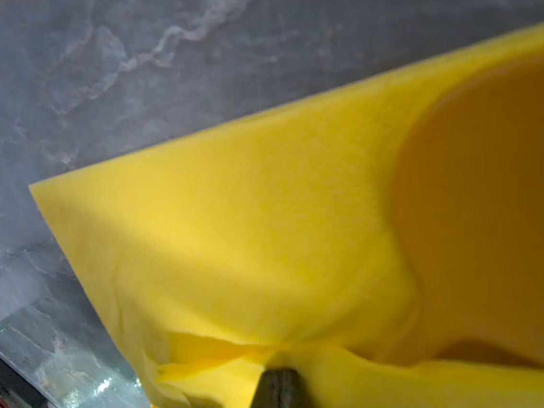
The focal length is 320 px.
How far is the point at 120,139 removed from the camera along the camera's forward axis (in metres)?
0.093

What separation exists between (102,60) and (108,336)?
118mm

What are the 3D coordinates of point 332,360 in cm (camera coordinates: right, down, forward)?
(1.4, 3.5, 7.7)

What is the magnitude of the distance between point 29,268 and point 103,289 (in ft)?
0.219

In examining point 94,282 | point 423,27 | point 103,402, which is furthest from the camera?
point 103,402

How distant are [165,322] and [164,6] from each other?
0.300ft

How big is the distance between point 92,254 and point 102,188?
0.106 ft

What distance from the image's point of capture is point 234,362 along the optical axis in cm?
10.0

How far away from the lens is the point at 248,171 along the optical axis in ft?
0.241

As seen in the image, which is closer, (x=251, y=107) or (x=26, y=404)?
(x=251, y=107)

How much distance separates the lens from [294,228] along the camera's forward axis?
0.072 metres

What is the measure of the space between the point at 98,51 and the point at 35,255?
0.117 metres

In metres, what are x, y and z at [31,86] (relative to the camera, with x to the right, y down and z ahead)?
(-0.077, -0.035, 0.105)

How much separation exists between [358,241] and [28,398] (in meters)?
0.330

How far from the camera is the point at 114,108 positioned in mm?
89

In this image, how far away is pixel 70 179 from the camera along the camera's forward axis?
4.50 inches

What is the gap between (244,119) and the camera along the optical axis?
0.070 metres

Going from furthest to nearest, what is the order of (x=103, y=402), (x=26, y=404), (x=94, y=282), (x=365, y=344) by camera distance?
(x=26, y=404) > (x=103, y=402) > (x=94, y=282) > (x=365, y=344)

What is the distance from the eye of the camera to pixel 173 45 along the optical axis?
7.2cm

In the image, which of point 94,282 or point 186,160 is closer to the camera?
point 186,160

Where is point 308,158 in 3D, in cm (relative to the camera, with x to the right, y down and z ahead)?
(0.7, -0.9, 6.5)

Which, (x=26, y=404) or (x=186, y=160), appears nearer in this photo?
(x=186, y=160)

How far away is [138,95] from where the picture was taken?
8.3 cm
